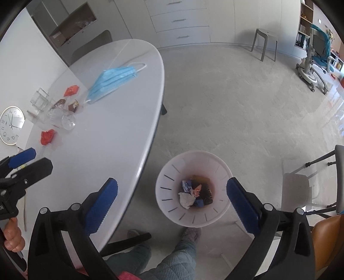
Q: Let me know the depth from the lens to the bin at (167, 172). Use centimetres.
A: The estimated depth of the bin at (167, 172) from the camera is 47.4cm.
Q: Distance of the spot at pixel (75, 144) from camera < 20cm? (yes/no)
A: No
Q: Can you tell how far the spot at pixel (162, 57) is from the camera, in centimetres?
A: The camera sees the spot at pixel (162, 57) at a depth of 166.4cm.
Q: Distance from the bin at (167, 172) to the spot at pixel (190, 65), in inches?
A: Measured point to point, the spot at pixel (190, 65) and the bin at (167, 172) are 57.4in apart.
